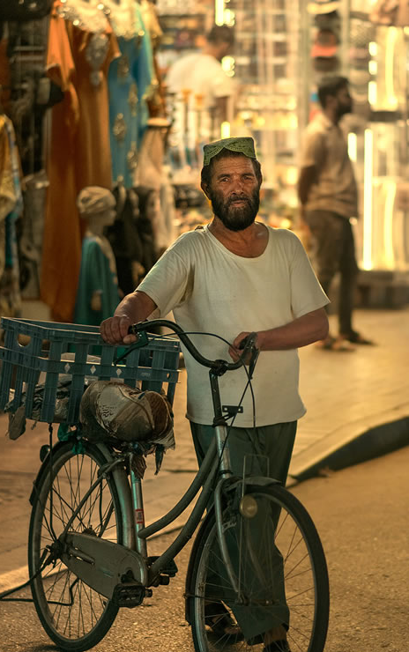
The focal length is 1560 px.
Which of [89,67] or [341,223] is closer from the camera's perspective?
[89,67]

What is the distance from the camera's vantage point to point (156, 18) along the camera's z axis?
36.5 ft

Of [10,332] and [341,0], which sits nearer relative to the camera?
[10,332]

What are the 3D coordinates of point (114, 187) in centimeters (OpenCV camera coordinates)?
(-62, -95, 1071)

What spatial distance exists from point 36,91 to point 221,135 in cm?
363

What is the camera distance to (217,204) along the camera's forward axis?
502cm

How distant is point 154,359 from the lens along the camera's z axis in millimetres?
5025

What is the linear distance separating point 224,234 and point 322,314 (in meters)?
0.41

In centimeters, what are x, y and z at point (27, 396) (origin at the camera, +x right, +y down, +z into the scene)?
(-58, 23, 510)

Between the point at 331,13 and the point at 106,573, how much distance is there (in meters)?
9.81

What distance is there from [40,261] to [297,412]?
5.32 m

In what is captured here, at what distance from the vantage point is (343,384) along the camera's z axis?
10.8 metres

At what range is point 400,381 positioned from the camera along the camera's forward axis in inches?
431

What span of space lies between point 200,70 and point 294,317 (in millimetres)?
8373

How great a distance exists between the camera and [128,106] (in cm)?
1080

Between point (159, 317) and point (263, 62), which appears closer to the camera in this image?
point (159, 317)

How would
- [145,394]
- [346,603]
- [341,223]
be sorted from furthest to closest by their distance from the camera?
[341,223]
[346,603]
[145,394]

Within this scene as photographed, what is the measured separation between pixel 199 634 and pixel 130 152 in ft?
21.4

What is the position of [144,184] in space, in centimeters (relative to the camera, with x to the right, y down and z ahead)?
(-43, -101, 1119)

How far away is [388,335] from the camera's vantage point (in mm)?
13419

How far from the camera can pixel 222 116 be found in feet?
43.9

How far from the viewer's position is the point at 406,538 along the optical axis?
23.2ft

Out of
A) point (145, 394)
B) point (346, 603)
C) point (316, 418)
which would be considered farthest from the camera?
point (316, 418)
